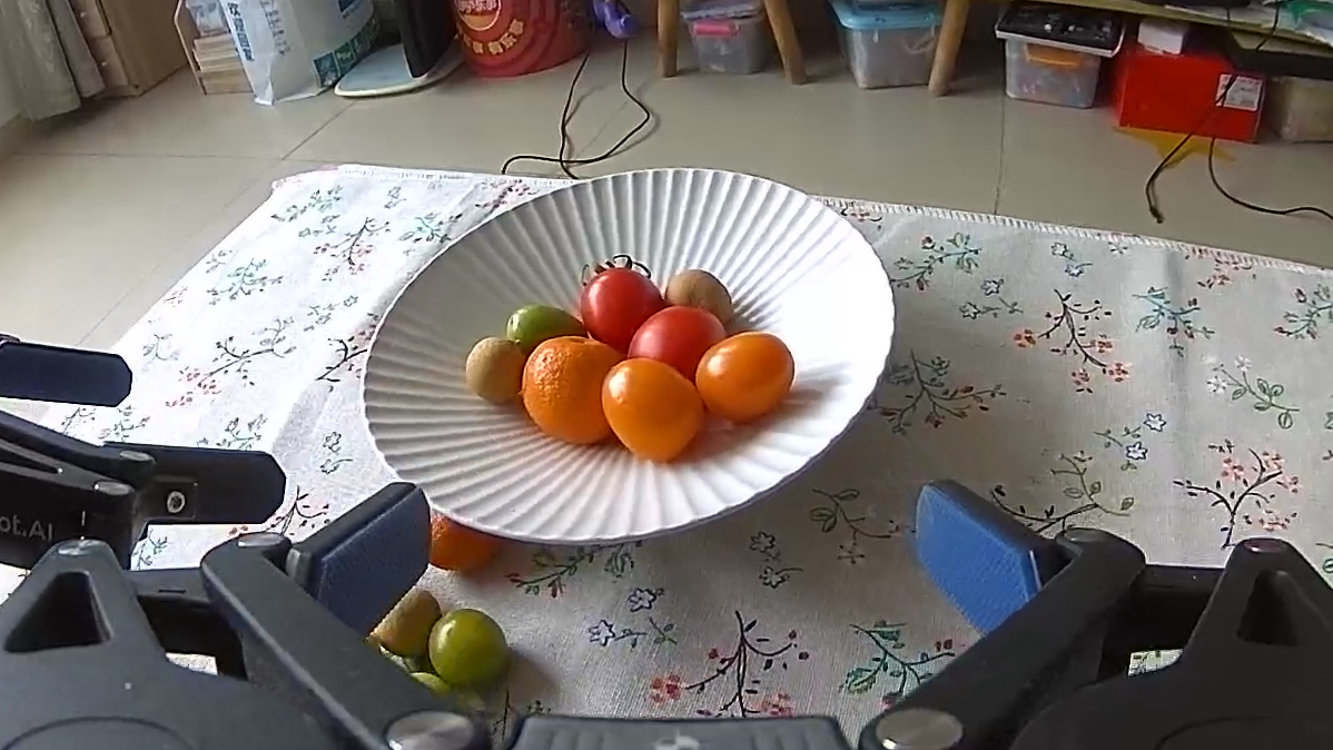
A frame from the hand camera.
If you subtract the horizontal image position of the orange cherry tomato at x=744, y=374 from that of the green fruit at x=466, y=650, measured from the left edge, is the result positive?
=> No.
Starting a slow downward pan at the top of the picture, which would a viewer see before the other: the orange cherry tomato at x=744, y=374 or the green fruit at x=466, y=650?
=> The orange cherry tomato.
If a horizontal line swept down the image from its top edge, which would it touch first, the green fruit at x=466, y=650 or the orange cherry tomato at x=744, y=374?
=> The orange cherry tomato.
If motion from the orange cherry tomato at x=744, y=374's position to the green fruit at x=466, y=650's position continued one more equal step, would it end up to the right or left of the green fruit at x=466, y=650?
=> Left.
